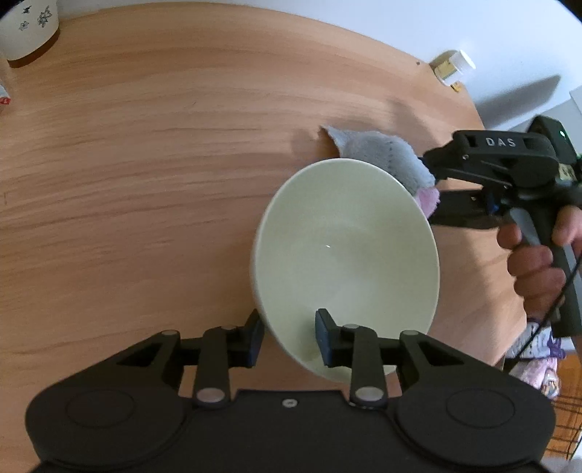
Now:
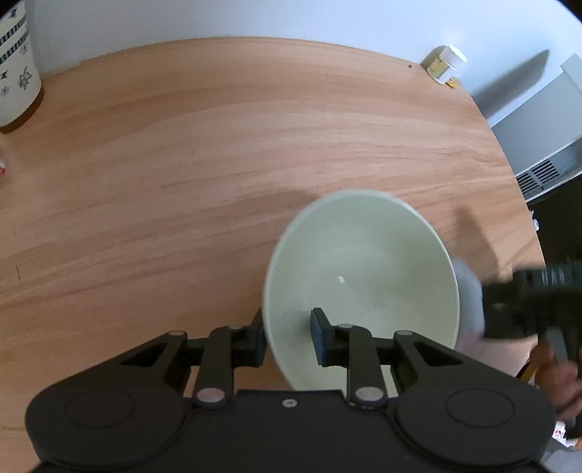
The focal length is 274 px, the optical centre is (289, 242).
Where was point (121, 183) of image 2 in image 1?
[117, 123]
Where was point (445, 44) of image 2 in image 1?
[457, 49]
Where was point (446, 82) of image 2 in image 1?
[452, 85]
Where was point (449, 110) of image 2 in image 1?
[450, 111]
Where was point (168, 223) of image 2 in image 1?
[156, 165]
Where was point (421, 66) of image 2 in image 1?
[429, 65]
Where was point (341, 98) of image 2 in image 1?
[345, 78]
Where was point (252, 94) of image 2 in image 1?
[259, 60]
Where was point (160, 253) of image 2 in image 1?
[143, 193]
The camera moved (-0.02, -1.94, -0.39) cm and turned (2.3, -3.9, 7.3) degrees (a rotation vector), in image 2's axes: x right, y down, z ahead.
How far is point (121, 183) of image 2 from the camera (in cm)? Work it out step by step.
Match in image 1: (117, 123)
Lens distortion: too large to triangulate
Estimated depth ≈ 16.1 cm
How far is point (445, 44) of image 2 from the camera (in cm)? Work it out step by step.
Match in image 1: (457, 49)
Lens distortion: too large to triangulate
Estimated depth ≈ 28.3 cm
